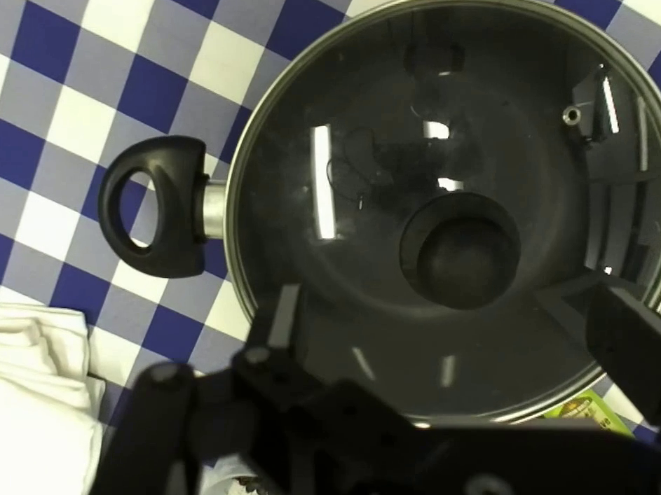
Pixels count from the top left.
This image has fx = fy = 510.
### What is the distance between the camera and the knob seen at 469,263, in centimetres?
24.2 cm

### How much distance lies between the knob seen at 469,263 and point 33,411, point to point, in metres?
0.370 m

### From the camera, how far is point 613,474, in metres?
0.084 m

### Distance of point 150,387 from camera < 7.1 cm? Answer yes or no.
no

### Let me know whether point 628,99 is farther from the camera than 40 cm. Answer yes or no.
no

